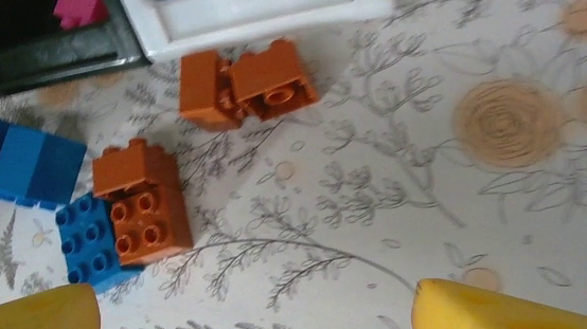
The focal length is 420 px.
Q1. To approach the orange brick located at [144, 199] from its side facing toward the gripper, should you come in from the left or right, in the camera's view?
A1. Right.

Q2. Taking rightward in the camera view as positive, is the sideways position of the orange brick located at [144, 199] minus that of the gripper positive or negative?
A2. Negative.

